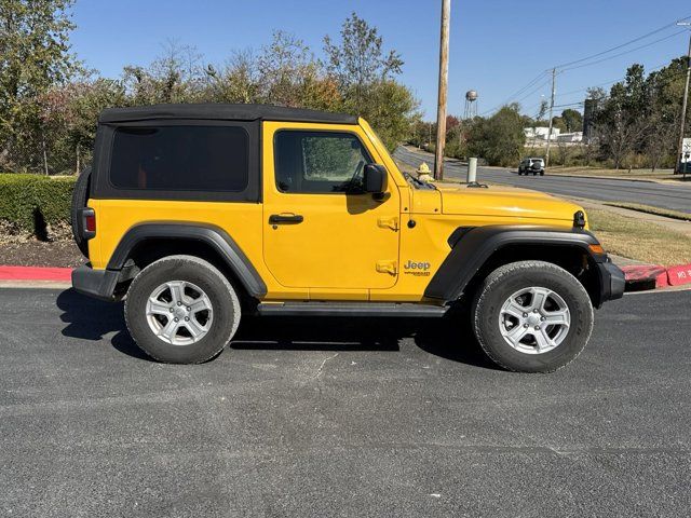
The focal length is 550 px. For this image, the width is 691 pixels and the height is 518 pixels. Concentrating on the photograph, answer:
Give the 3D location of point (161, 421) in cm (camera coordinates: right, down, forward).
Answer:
(-115, 102, 346)

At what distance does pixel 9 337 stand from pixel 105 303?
47.3 inches

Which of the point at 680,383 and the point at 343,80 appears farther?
the point at 343,80

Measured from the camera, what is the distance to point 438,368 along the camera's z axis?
14.3 feet

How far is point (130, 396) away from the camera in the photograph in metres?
3.81

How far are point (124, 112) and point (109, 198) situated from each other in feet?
2.20

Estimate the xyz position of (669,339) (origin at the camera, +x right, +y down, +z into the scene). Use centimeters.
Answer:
(301, 75, 512)

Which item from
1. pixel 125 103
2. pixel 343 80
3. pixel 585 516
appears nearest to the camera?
pixel 585 516

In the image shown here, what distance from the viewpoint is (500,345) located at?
420cm

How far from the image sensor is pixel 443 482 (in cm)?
282

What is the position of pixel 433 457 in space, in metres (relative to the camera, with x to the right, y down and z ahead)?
(0.49, 1.10, 3.07)

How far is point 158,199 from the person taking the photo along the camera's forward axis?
14.0ft

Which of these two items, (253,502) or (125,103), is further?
(125,103)

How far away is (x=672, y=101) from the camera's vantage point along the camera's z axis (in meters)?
60.8

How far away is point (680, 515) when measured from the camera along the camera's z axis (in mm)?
2551

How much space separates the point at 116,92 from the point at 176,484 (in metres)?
10.7

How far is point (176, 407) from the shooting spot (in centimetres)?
365

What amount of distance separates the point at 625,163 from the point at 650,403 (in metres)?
64.0

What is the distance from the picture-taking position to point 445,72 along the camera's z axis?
14.2 metres

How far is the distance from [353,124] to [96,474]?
2924mm

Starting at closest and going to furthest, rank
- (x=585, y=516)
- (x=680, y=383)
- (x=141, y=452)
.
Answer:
(x=585, y=516), (x=141, y=452), (x=680, y=383)

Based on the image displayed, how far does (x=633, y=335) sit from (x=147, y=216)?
4.49m
